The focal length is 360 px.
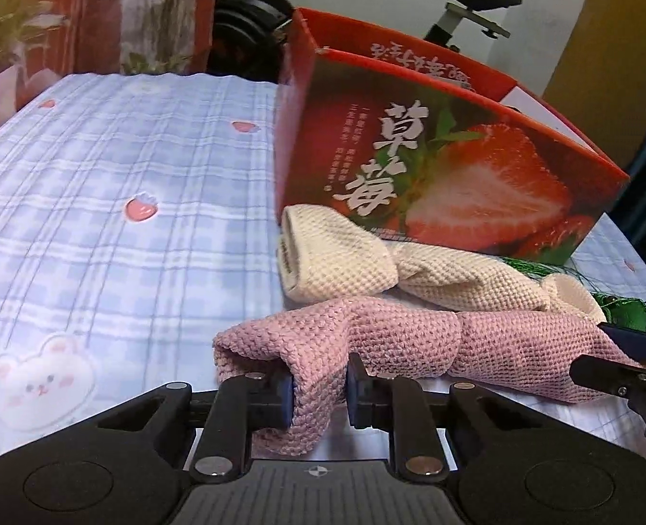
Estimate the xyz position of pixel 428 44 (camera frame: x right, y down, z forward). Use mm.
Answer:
(125, -259, 353)

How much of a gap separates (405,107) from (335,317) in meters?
0.130

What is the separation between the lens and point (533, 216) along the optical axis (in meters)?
0.265

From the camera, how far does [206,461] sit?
59 millimetres

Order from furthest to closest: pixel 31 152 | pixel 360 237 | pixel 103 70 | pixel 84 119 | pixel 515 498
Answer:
pixel 103 70 → pixel 84 119 → pixel 31 152 → pixel 360 237 → pixel 515 498

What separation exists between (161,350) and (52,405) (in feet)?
0.219

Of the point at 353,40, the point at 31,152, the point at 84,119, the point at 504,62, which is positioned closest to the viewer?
the point at 31,152

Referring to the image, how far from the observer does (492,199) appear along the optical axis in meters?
0.248

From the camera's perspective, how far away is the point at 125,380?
150 millimetres

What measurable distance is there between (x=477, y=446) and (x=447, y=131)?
191mm

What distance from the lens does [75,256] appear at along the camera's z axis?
0.188m

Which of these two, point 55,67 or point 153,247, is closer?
point 153,247

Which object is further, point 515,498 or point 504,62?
point 504,62

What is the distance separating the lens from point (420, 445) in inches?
2.57

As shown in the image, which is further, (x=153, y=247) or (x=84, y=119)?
(x=84, y=119)

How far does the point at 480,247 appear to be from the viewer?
28.8 cm

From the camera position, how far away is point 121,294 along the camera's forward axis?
0.182 meters

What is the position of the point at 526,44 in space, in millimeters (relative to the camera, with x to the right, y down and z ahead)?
(627, -681, 822)

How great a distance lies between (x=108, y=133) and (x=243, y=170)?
0.495 ft

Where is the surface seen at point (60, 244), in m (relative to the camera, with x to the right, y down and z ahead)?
(-0.174, -0.014, 0.191)

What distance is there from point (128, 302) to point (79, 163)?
165 mm

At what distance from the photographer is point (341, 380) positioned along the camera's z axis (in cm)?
13.3

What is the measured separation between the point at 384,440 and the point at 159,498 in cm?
13.8
